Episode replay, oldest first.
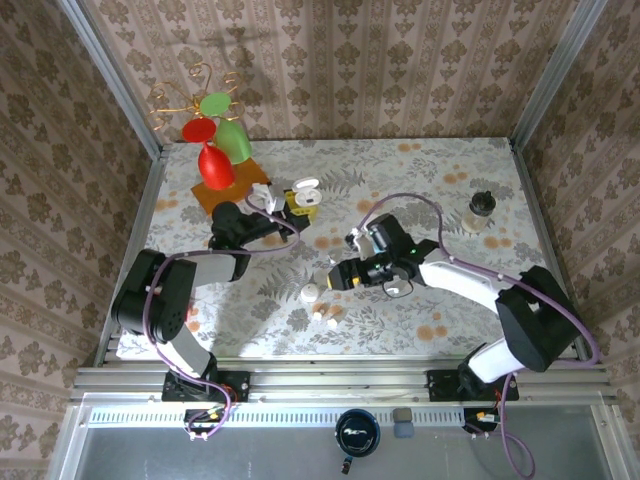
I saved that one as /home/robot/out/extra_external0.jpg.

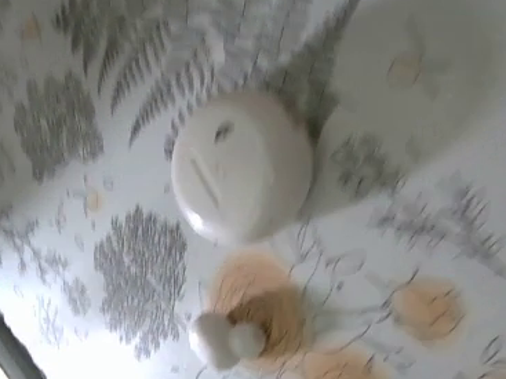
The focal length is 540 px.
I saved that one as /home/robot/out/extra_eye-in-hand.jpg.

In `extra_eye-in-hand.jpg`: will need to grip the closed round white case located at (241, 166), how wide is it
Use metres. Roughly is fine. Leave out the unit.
0.05
